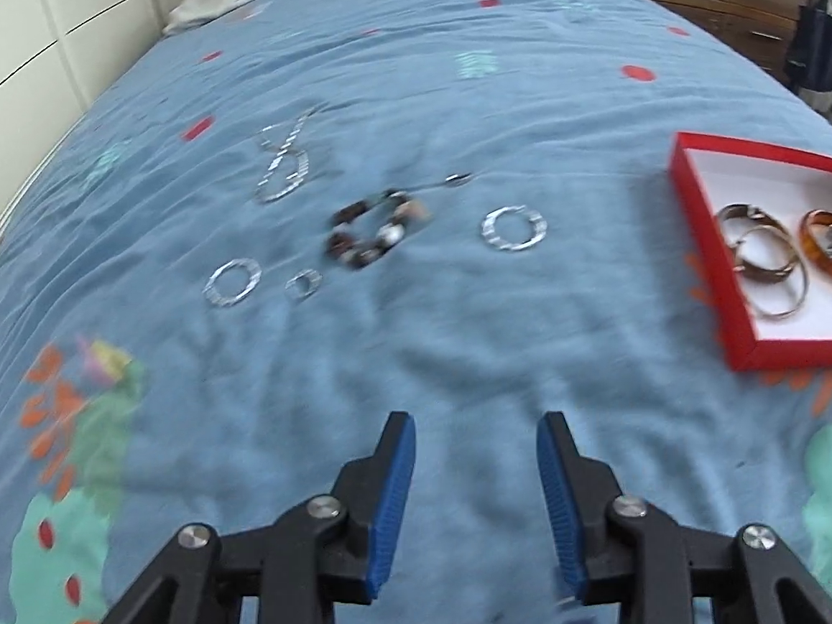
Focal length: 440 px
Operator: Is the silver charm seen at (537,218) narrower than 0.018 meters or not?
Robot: No
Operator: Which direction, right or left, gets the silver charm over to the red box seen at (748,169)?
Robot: Right
